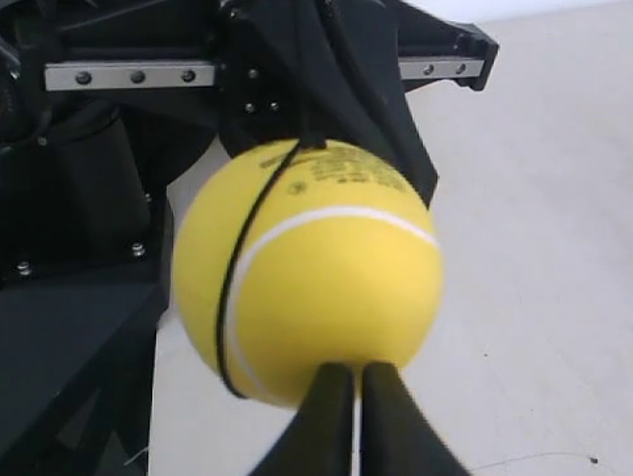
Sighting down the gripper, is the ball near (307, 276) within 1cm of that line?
No

